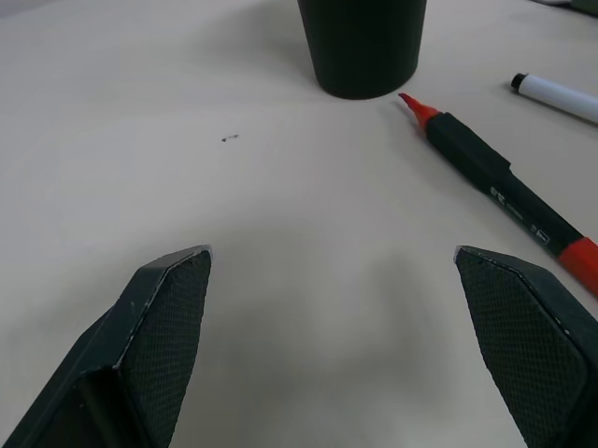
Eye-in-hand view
How big is the depth gap between point (345,377) and point (516,346) (metres)? Roughly 0.040 metres.
Which has more distance from the camera: point (492,180) or point (377,71)? Point (377,71).
How distant is point (311,32) from point (492,180) (metres)? Best guess: 0.114 metres.
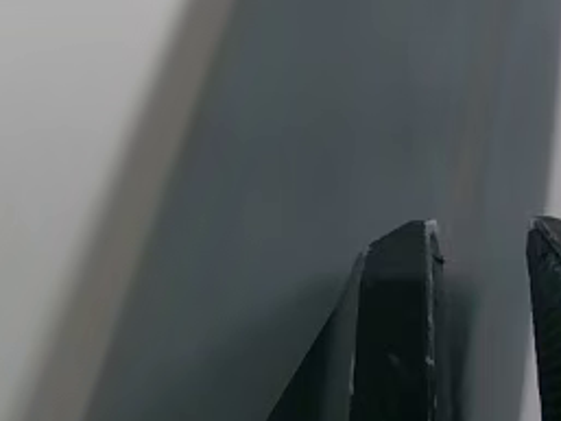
Which has more distance from the camera: point (431,402) or point (374,129)? Point (374,129).
How distant is point (404,33) from point (409,310) (metres)? Best guess: 0.066 metres.
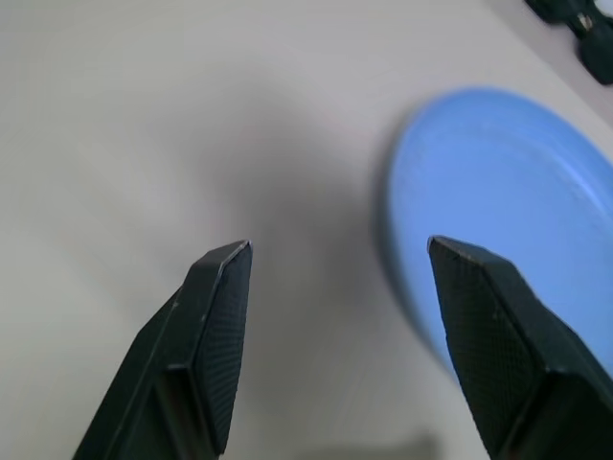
Which has more distance from the camera: point (556,147) or point (161,150)? Point (556,147).
How distant is point (592,165) from point (161,150) (metres)? Best guess: 0.274 metres.
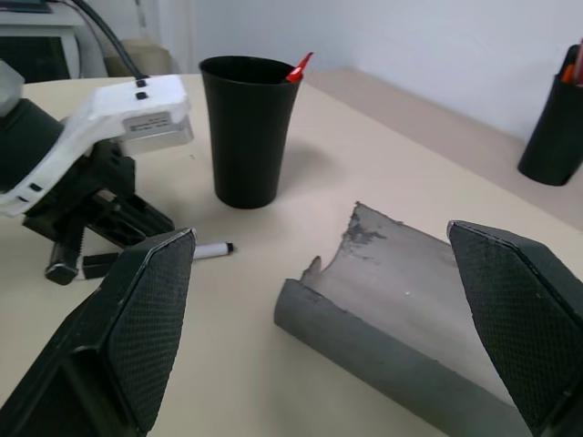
Which has more distance from the camera: point (280,214) or point (314,296)? Point (280,214).
How distant is point (280,214) from point (388,300) (metres)? Best guess: 0.122 metres.
